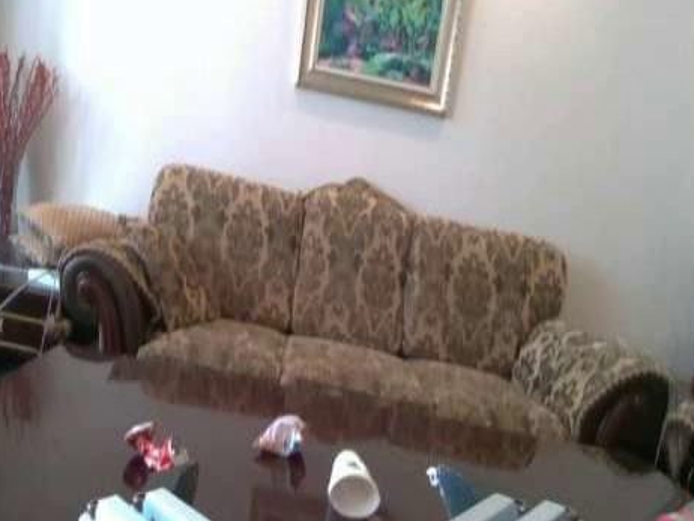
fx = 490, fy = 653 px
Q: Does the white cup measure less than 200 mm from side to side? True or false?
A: true
